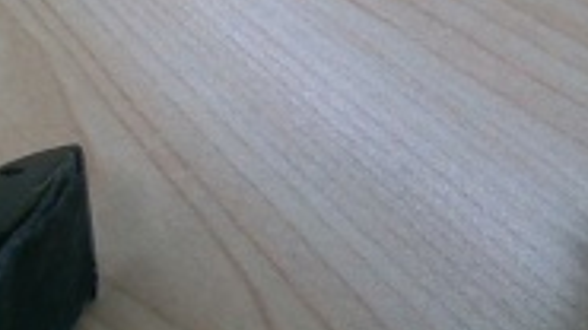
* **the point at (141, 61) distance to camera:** 12.1 cm
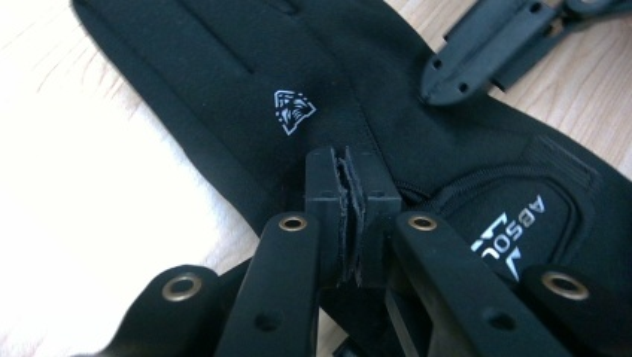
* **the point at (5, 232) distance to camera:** 10.9 cm
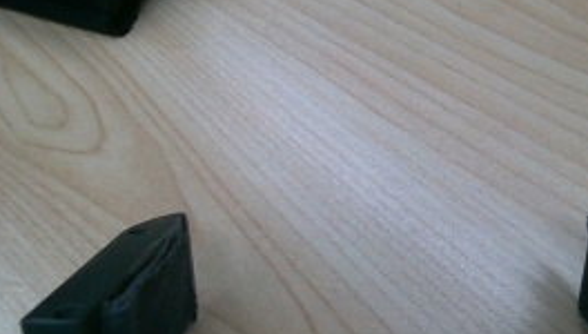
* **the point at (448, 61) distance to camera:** 13.5 cm
